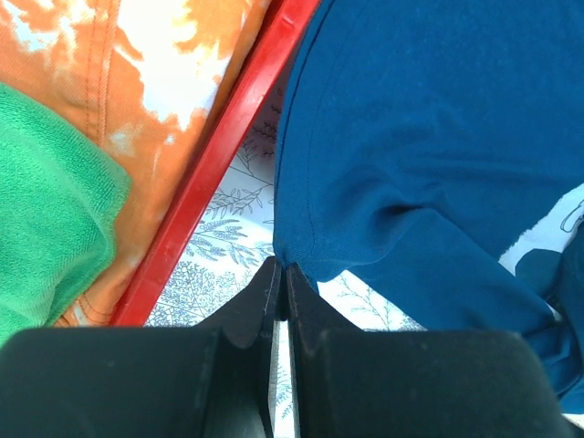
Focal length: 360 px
Find the depth of pixel x=361, y=232. No need to be exact.
Answer: 26 cm
I'd like the distance from the camera to pixel x=116, y=276. No need to be exact.
Answer: 21 cm
pixel x=140, y=109 further than 30 cm from cam
Answer: no
please estimate depth for pixel x=239, y=272
No need to be exact.
Answer: 28 cm
